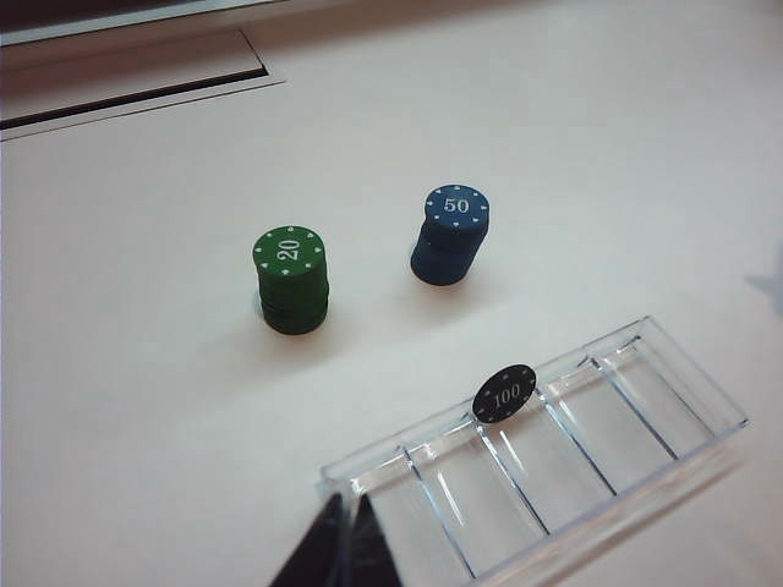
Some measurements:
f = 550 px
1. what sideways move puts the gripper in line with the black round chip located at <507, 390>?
6.2 cm to the right.
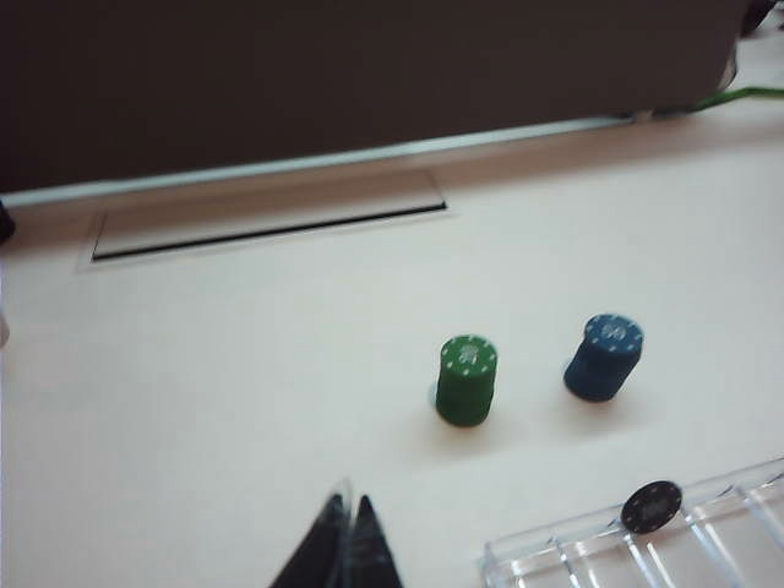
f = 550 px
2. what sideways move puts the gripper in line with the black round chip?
15.1 cm to the right.
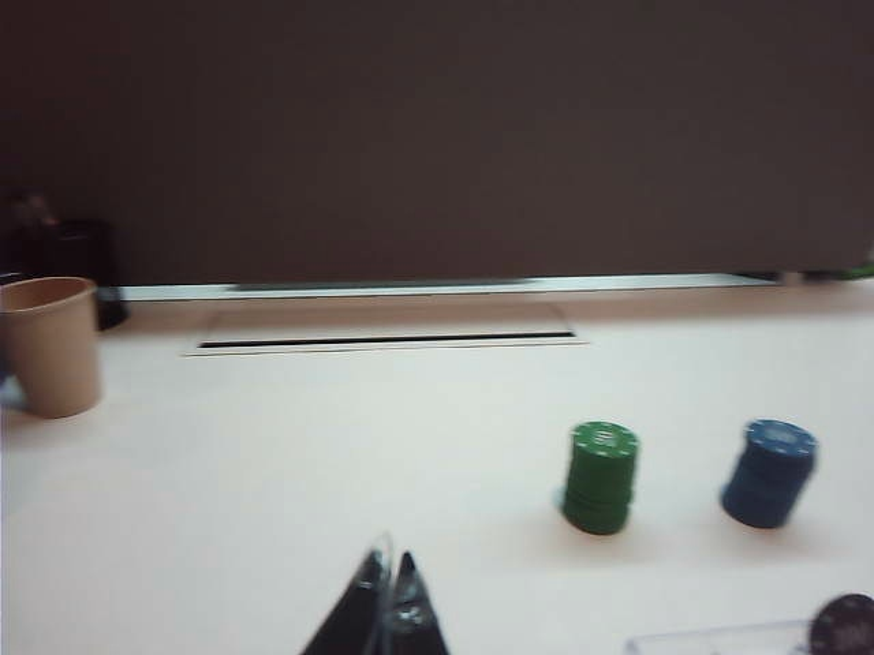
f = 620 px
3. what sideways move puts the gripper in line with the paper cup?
27.2 cm to the left.
